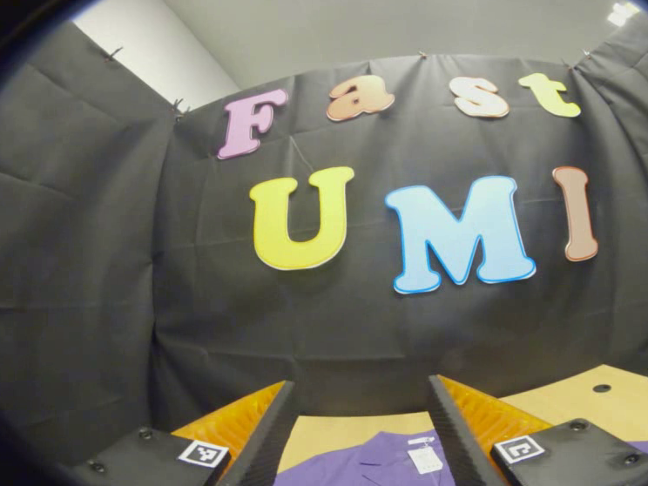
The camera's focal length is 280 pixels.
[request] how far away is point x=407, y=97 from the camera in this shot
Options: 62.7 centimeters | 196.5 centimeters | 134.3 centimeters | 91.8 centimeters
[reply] 91.8 centimeters
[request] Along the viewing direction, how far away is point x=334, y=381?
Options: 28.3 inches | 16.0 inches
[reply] 28.3 inches
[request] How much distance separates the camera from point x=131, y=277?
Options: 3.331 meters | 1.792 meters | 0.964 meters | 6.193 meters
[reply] 0.964 meters
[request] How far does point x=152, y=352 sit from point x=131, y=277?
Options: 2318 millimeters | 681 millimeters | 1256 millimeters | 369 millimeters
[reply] 369 millimeters
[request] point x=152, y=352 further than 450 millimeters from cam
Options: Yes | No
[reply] Yes
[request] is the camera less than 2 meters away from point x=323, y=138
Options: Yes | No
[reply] Yes
